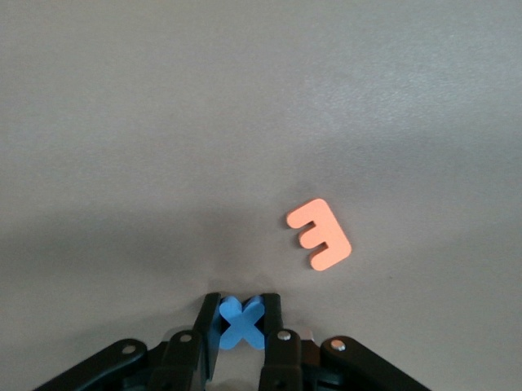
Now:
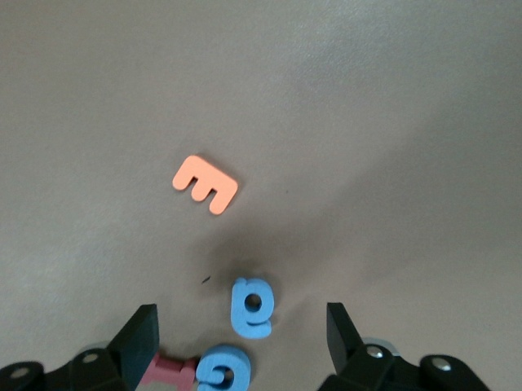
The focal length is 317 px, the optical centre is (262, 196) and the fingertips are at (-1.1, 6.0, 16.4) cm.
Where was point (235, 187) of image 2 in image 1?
[347, 252]
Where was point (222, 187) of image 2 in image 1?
[334, 246]
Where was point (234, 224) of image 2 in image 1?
[327, 289]
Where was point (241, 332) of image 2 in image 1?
out of view
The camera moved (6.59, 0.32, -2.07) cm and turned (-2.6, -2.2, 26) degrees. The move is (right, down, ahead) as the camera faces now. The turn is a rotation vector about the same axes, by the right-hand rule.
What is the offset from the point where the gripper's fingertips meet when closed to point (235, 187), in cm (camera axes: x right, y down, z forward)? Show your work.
Same point in image 1: (347, 252)
Lens distortion: small
Corrected for the turn = (347, 252) rotated by (2.6, 2.2, -26) degrees = (372, 192)
Parallax in x = 372 - 235 = 137 px
Pixels from centre = 372 - 262 = 110 px
Depth = (focal length * move right - pixels from centre * move ahead) / parallax = (317 * 6.59 - 110 * (-2.07)) / 137 = (2089.03 - (-227.7)) / 137 = 2316.73 / 137 = 16.9 cm
Right of the camera = (x - centre x) * depth / focal length = (235 - 262) * 16.9 / 317 = -1.4 cm
Down from the camera = (y - centre y) * depth / focal length = (187 - 196) * 16.9 / 317 = -0.5 cm
Offset = (right, down, depth) - fingertips = (-1.4, -0.5, 16.9) - (-1.1, 6.0, 16.4) = (-0.3, -6.5, 0.5) cm
Between the fingers? no
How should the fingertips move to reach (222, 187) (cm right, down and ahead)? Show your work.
Same point in image 1: (334, 246)
Lens distortion: small
Corrected for the turn = (334, 246) rotated by (2.6, 2.2, -26) degrees = (358, 193)
Parallax in x = 358 - 222 = 136 px
Pixels from centre = 358 - 262 = 96 px
Depth = (focal length * move right - pixels from centre * move ahead) / parallax = (317 * 6.59 - 96 * (-2.07)) / 136 = (2089.03 - (-198.72)) / 136 = 2287.75 / 136 = 16.8 cm
Right of the camera = (x - centre x) * depth / focal length = (222 - 262) * 16.8 / 317 = -2.1 cm
Down from the camera = (y - centre y) * depth / focal length = (187 - 196) * 16.8 / 317 = -0.5 cm
Offset = (right, down, depth) - fingertips = (-2.1, -0.5, 16.8) - (-1.1, 6.0, 16.4) = (-1.0, -6.5, 0.4) cm
Between the fingers? no
